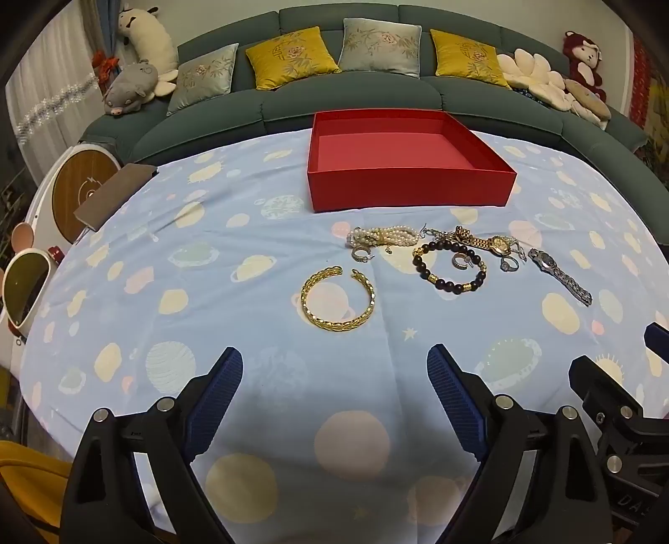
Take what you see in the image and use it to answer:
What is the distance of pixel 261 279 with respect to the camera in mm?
224

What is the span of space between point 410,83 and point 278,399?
1160mm

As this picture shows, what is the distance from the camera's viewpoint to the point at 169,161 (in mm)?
910

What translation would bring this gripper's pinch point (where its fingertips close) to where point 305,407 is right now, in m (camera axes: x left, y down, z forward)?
(0.020, 0.048, 0.025)

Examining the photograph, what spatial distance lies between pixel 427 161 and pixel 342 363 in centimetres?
31.3

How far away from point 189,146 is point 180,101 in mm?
474

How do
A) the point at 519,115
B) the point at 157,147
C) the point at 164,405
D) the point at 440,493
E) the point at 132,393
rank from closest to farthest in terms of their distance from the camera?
the point at 164,405 < the point at 440,493 < the point at 132,393 < the point at 519,115 < the point at 157,147

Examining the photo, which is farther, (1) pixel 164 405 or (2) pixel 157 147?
(2) pixel 157 147

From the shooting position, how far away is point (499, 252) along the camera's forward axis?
0.707 feet

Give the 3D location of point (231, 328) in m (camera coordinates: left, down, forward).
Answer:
(0.085, 0.038, 0.196)

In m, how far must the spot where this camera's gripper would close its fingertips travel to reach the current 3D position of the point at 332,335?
0.056

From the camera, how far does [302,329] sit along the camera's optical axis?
192 millimetres

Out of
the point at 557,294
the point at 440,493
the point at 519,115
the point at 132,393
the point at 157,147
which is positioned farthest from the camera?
the point at 157,147

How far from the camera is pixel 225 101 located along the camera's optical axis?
87.8 cm

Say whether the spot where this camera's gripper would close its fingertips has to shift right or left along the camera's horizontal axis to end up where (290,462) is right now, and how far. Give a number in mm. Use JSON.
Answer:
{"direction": "left", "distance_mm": 28}

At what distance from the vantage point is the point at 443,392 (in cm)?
9.2

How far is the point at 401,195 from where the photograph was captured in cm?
25.8

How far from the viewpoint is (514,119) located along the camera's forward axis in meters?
0.742

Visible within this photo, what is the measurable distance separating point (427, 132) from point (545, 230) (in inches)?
11.26

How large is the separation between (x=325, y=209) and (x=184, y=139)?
100.1 centimetres

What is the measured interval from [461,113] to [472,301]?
0.967 meters

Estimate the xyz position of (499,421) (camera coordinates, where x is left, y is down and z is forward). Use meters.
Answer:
(-0.051, 0.044, 0.060)

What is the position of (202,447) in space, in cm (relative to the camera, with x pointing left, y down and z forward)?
(4.4, 5.5, 6.5)

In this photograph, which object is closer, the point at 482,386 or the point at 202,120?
the point at 482,386

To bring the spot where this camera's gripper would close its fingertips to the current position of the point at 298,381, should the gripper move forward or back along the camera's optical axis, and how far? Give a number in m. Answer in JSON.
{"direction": "forward", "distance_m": 0.036}

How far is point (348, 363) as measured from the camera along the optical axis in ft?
0.566

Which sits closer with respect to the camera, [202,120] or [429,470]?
[429,470]
